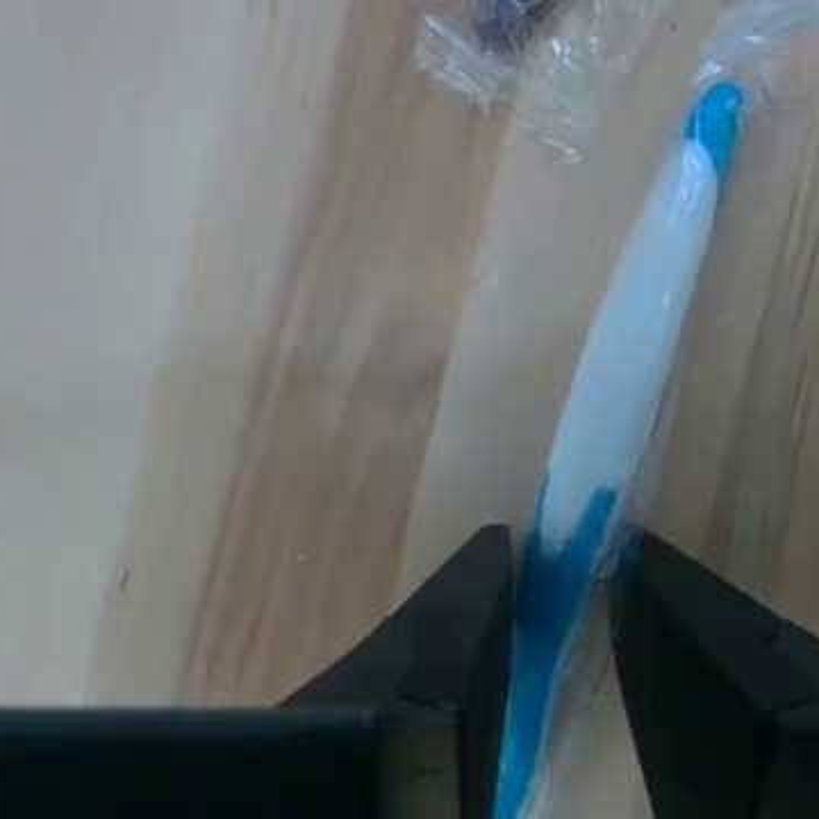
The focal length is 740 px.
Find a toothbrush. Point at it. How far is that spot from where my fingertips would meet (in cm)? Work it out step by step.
Where the fingertips would meet: pixel (571, 545), depth: about 11.0 cm
Toothbrush: pixel (622, 376), depth: about 10.3 cm
Ahead = object depth - fingertip depth = 10.3 - 11.0 = -0.7 cm
Right of the fingertips: about 0.7 cm
Down from the fingertips: about -2.5 cm
Distance = sqrt(ahead^2 + right^2 + down^2) = sqrt((-0.7)^2 + 0.7^2 + (-2.5)^2) = 2.7 cm
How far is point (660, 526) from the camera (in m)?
0.108
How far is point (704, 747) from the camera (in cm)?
6.9
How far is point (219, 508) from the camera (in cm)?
11.5
